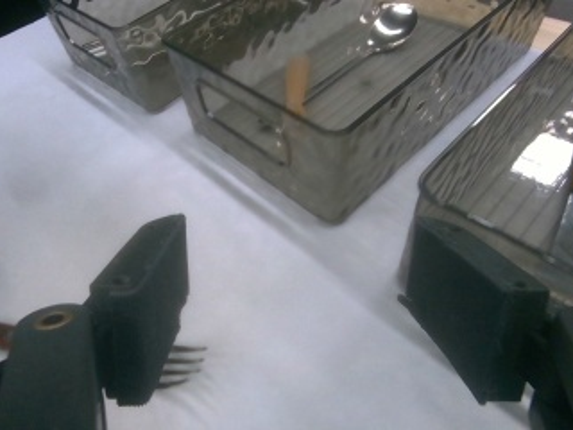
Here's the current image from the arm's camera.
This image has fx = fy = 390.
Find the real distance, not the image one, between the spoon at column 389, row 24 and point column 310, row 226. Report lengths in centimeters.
About 21.1 cm
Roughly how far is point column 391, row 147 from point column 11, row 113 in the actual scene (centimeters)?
About 33.7 cm
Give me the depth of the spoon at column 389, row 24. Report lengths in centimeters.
About 34.2 cm
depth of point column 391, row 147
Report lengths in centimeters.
About 23.4 cm
